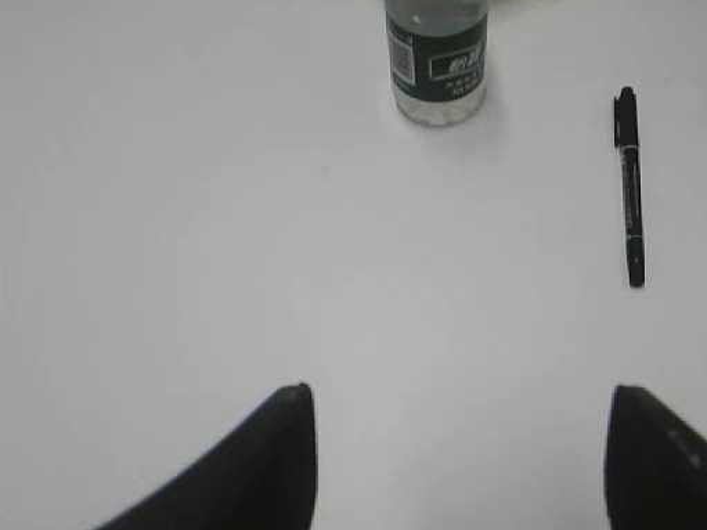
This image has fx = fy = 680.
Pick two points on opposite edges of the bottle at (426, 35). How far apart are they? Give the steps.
True span ≈ 5.4 cm
Endpoints: (388, 35), (484, 35)
Span in the image = 484 − 388 = 96 px
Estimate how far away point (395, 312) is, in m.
0.370
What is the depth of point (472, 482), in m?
0.324
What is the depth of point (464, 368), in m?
0.353
